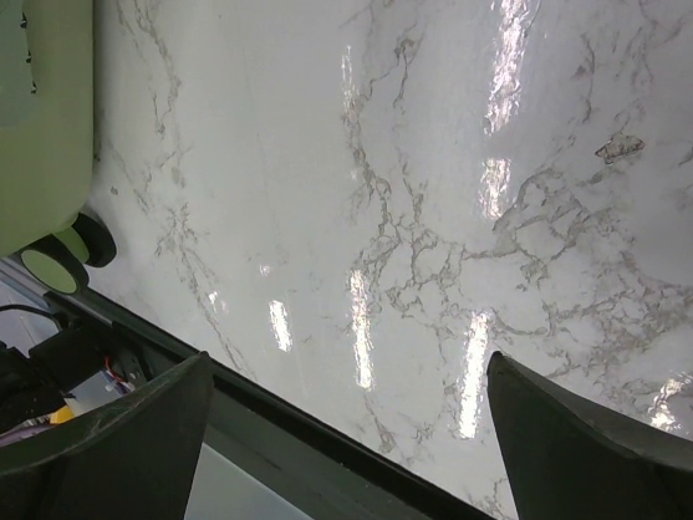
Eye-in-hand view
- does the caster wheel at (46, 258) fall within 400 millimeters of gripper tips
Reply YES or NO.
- YES.
